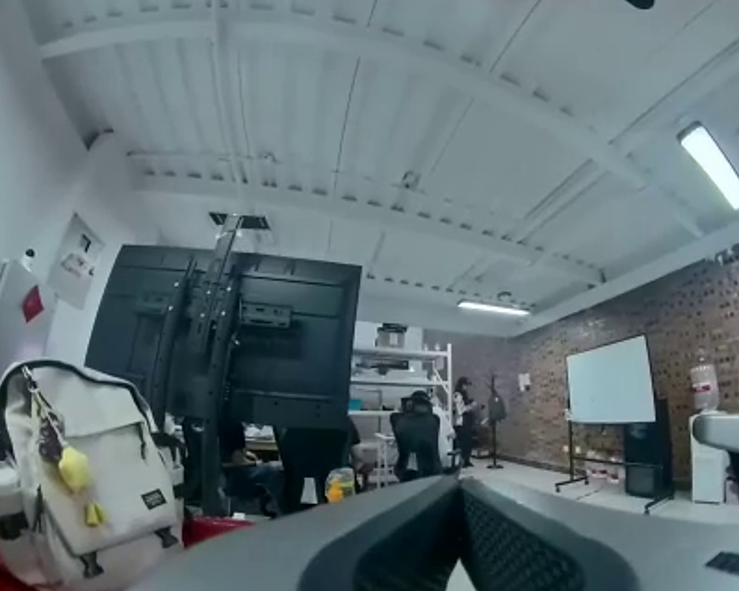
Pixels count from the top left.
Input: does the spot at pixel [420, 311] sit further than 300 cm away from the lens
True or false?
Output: true
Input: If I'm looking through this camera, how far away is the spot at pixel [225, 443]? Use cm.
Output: Roughly 180.3 cm from the viewpoint.
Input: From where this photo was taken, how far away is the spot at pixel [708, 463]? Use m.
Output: Somewhere near 1.008 m.
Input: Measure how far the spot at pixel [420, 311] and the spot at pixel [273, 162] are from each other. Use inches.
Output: 129.1 in
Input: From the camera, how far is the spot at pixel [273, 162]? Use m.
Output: 2.478 m, roughly.
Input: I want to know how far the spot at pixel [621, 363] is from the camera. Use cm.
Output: I'd estimate 216.1 cm.
